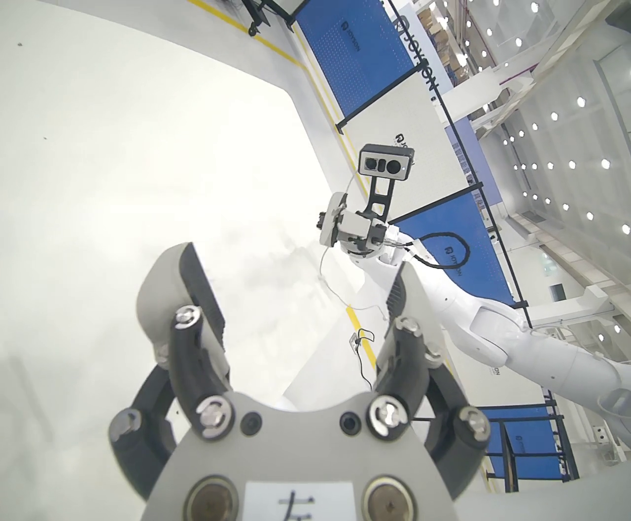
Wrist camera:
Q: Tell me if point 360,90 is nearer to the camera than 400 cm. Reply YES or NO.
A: YES
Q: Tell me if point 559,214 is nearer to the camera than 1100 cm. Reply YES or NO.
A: YES
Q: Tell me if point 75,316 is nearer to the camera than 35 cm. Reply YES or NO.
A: YES
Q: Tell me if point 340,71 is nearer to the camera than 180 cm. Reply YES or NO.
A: NO
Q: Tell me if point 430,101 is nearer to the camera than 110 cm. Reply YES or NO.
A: NO
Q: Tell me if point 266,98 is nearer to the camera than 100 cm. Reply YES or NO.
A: YES
